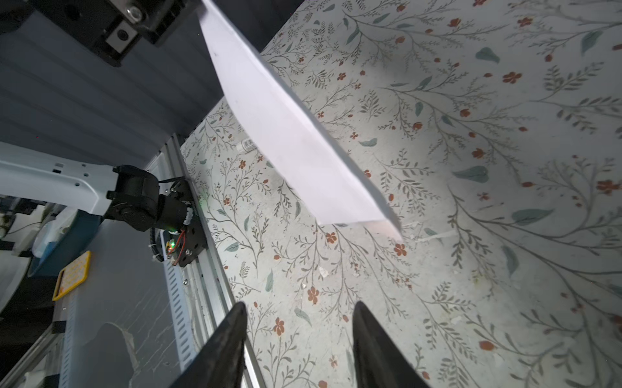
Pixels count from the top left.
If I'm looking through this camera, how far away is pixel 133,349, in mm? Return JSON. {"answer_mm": 414}
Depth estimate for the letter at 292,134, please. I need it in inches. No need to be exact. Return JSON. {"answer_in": 4}
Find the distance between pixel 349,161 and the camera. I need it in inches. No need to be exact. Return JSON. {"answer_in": 3}
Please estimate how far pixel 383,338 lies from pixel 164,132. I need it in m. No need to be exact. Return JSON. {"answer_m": 0.75}
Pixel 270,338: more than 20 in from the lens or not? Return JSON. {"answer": false}
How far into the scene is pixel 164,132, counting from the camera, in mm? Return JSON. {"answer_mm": 648}
